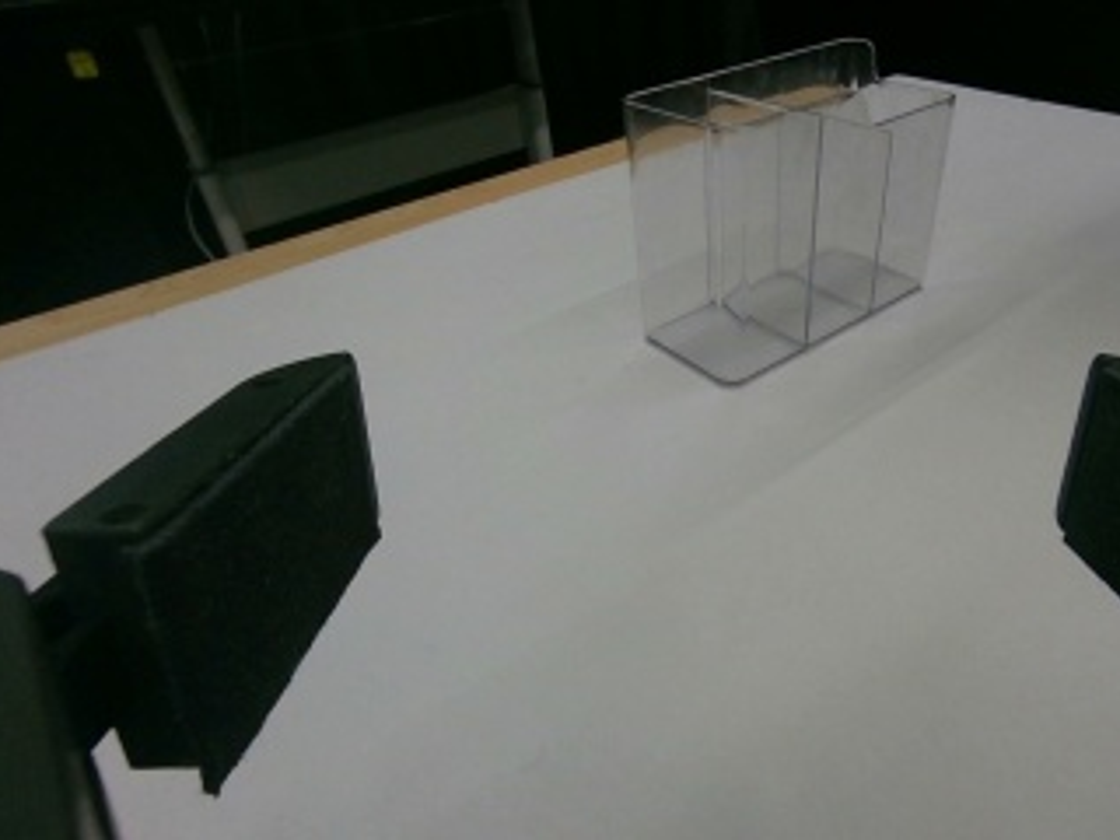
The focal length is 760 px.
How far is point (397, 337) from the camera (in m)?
0.361
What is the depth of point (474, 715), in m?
0.195
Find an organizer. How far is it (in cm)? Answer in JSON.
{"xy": [789, 201], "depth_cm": 27.7}
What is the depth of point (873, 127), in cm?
28.2
